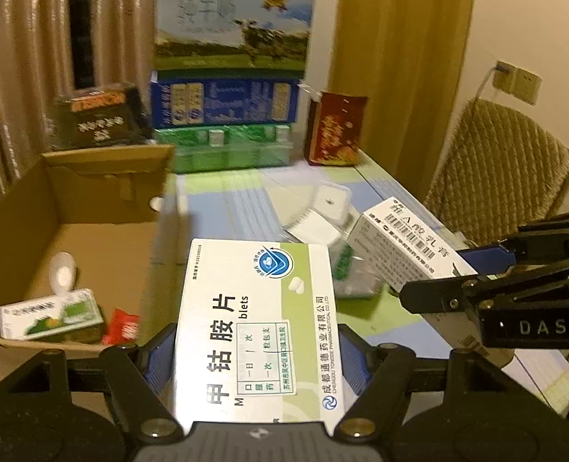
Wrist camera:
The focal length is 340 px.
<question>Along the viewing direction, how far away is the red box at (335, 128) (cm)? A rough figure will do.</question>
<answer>67 cm.</answer>
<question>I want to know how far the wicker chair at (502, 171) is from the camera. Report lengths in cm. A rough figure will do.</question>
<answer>84 cm.</answer>
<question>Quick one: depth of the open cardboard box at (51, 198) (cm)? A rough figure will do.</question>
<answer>44 cm.</answer>
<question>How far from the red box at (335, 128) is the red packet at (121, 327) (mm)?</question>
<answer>544 mm.</answer>
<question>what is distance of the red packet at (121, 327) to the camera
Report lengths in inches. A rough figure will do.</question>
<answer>13 in.</answer>
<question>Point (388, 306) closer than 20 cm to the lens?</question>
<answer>No.</answer>
